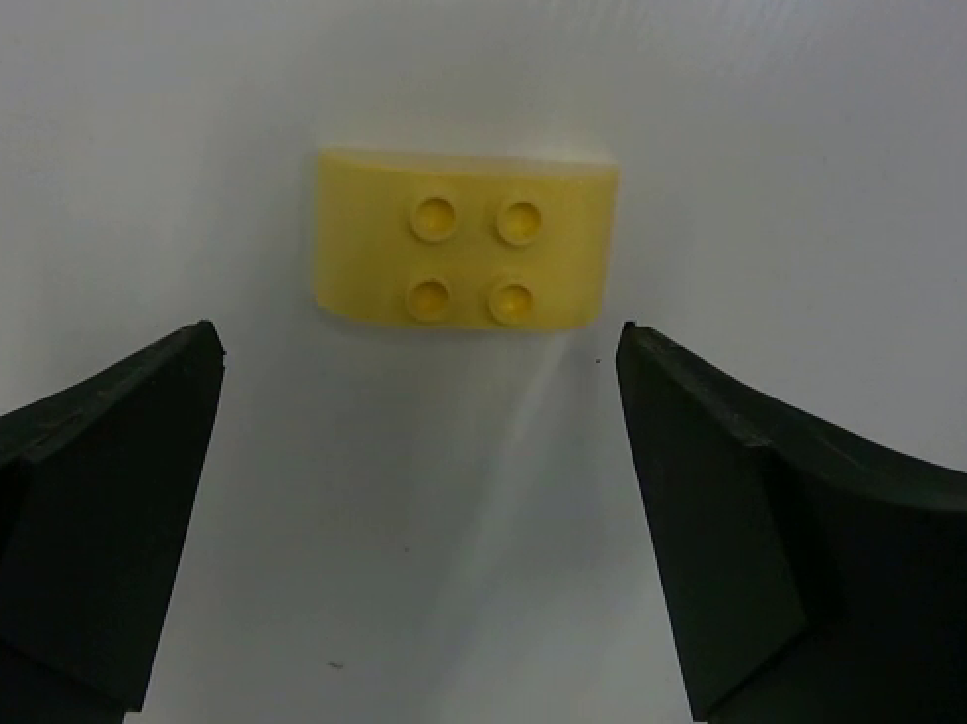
Is the pointing axis of your fingers within 3 centimetres of the single yellow lego at (464, 241)?
Yep.
